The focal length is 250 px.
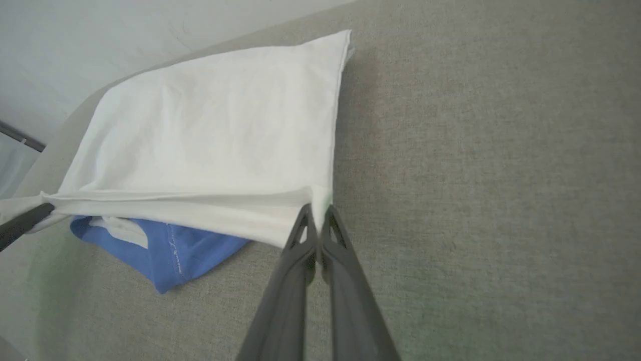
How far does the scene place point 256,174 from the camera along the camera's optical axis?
163 mm

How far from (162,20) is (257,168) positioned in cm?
59.0

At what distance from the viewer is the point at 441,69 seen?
0.191 meters

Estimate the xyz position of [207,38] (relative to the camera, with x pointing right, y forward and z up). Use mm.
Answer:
(-256, 553, 323)

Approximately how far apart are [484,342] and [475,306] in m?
0.015

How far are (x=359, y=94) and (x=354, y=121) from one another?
29 mm

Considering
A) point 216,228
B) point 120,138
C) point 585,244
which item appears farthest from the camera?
point 120,138

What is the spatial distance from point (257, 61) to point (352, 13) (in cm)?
15.0

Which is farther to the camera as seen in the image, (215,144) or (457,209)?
(215,144)

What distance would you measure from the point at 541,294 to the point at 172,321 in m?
0.223

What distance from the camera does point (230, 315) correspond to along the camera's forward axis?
0.159 m

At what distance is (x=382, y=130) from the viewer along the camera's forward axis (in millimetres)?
180

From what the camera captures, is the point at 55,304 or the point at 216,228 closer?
the point at 216,228

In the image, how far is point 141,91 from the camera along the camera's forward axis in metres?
0.231

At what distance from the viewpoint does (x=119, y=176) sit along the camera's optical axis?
0.214m

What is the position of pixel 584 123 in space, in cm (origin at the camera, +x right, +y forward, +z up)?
(15.2, 13.4, 3.3)

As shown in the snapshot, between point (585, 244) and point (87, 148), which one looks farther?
point (87, 148)

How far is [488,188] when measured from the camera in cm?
13.6

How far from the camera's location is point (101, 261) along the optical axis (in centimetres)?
23.5

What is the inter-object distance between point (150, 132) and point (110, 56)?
699 millimetres

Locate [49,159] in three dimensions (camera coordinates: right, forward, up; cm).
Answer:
(-48.3, 41.7, 3.7)

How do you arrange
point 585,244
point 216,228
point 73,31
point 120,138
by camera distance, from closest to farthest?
1. point 585,244
2. point 216,228
3. point 120,138
4. point 73,31

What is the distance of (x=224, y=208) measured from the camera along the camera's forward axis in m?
0.169
